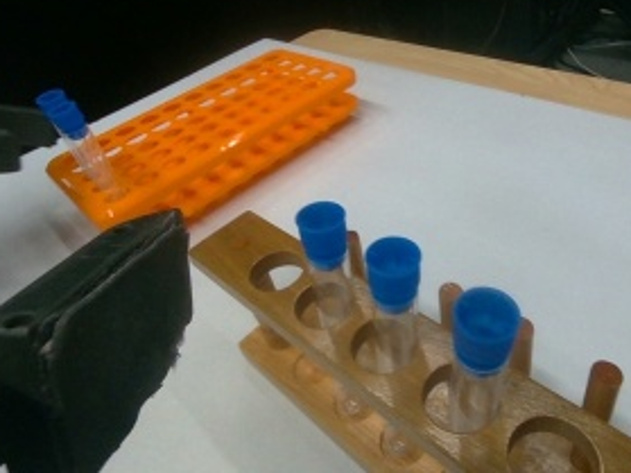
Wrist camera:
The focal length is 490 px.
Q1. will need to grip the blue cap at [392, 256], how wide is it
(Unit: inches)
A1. about 0.5 inches

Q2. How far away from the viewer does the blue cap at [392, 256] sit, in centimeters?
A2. about 14.4 centimeters

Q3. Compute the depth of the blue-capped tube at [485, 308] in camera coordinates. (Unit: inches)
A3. about 4.9 inches

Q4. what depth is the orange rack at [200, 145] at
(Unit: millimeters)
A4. about 378 millimeters

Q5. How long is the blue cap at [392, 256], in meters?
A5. about 0.022 meters

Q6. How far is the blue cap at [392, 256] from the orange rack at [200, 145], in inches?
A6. about 11.0 inches

